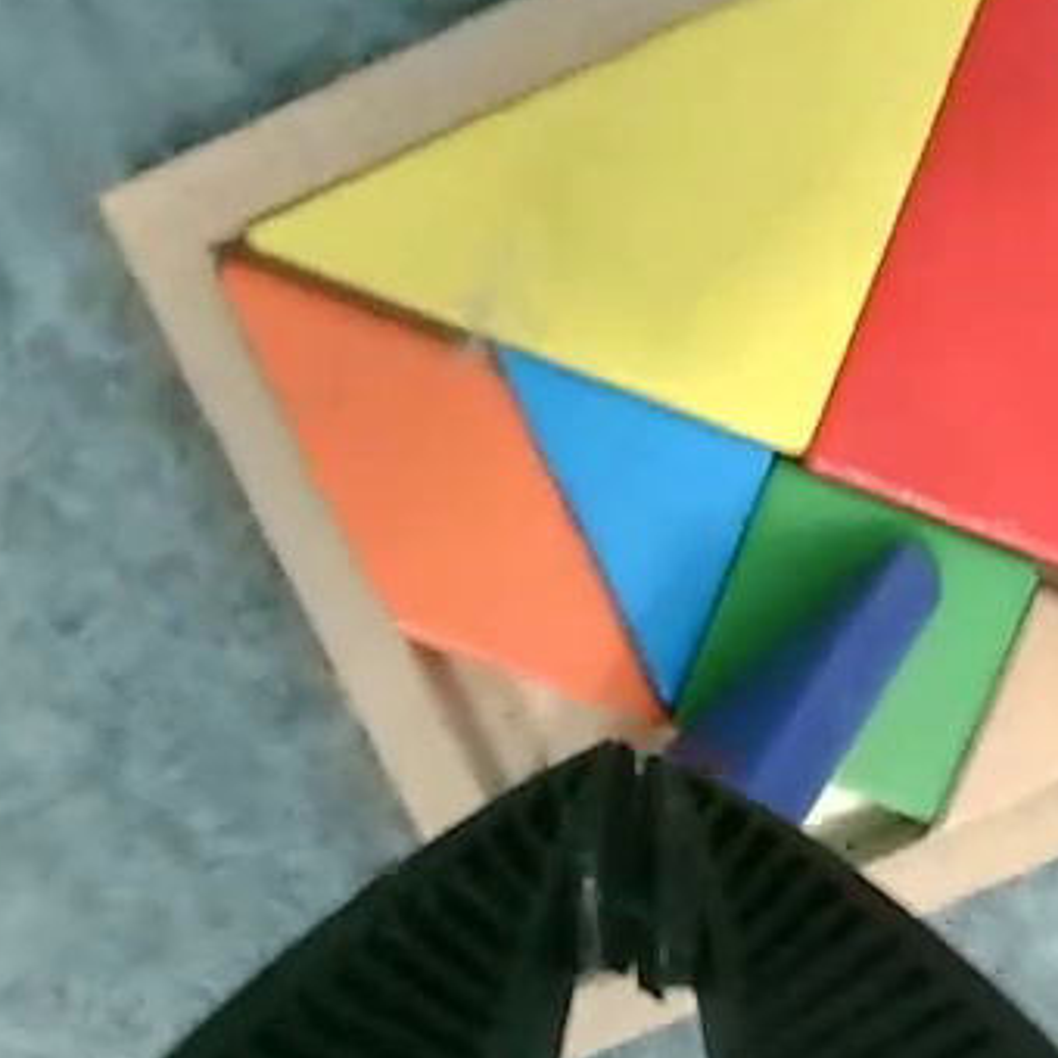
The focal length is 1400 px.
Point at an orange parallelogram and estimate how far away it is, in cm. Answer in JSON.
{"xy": [434, 496], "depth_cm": 16.6}
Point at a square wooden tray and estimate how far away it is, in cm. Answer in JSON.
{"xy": [172, 281], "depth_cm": 16.1}
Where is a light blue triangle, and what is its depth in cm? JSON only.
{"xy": [651, 496], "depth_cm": 16.6}
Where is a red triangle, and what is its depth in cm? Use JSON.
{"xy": [1056, 353], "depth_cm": 16.5}
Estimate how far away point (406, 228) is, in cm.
15.9
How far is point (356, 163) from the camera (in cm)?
15.9
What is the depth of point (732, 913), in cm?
10.5
